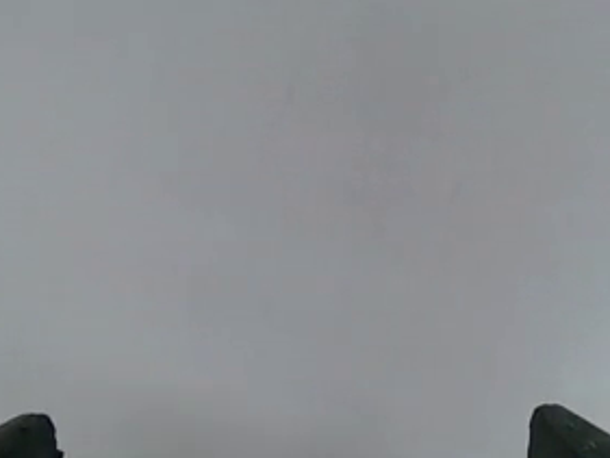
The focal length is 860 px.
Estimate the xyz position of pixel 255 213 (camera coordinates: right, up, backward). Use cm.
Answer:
(-2.2, 0.6, -39.4)

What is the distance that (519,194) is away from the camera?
36.6 centimetres

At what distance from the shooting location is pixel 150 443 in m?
0.377

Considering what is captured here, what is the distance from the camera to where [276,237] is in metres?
0.388

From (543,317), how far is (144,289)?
0.179m

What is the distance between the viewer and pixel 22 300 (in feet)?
1.351

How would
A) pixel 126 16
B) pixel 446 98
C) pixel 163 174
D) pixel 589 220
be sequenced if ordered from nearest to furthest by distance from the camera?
pixel 589 220 → pixel 446 98 → pixel 163 174 → pixel 126 16

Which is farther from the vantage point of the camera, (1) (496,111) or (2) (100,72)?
(2) (100,72)

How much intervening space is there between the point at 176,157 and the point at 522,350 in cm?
18.2

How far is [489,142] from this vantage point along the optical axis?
1.232 ft

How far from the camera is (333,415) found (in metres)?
0.360

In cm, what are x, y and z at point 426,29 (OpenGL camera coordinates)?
(5.5, 8.9, -39.7)

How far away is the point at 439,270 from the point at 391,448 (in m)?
0.078

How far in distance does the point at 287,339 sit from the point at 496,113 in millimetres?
134

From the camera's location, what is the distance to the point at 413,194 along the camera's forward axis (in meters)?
0.378

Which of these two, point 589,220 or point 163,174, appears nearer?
point 589,220

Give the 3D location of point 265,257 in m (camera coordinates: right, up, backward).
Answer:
(-0.017, -0.013, -0.387)

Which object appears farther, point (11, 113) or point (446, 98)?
point (11, 113)

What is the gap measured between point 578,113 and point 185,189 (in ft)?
0.586

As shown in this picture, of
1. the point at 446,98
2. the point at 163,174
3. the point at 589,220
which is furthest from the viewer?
the point at 163,174

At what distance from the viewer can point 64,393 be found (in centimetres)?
39.4

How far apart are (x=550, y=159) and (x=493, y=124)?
0.095 ft

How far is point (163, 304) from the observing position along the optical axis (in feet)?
1.289
